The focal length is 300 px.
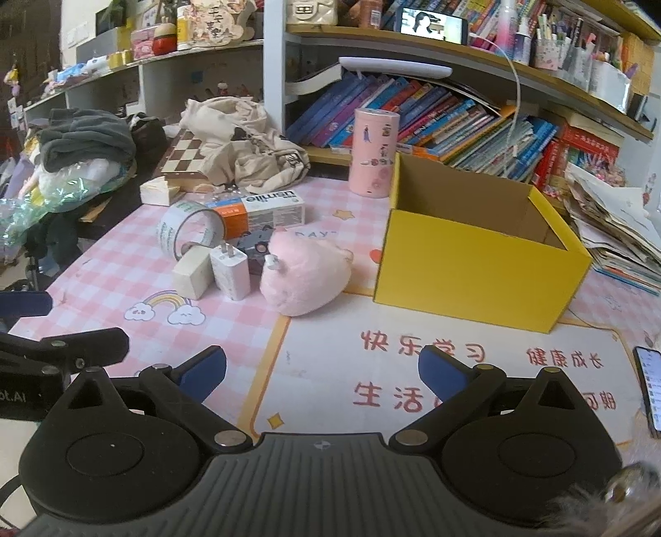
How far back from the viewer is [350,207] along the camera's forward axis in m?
0.534

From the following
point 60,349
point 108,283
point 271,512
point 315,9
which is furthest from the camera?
point 315,9

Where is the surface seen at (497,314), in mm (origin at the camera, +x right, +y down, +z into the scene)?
(206, 45, 312)

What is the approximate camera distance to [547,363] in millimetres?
274

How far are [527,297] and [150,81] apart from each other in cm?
97.3

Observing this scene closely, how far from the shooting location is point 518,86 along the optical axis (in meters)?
0.393

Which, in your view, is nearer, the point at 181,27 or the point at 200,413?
the point at 200,413

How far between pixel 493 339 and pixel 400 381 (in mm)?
131

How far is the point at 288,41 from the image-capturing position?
1.664ft

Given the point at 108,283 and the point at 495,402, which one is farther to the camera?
the point at 108,283

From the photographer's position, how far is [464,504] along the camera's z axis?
0.116ft

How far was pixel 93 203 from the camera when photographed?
500mm

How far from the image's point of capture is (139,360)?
264mm

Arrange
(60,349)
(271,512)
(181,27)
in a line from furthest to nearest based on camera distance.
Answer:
(181,27) > (60,349) > (271,512)

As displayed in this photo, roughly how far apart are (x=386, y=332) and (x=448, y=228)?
0.406 ft

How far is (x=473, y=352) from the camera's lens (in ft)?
0.957

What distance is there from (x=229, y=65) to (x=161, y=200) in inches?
22.58

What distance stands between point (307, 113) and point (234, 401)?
0.630 metres

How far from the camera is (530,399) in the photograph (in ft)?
0.200

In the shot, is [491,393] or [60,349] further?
[60,349]

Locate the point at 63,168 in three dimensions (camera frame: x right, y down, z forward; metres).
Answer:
(-0.485, -0.203, 0.407)

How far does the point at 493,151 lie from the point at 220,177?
599 millimetres

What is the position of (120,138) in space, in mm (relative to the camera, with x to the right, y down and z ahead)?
(-399, -275, 484)
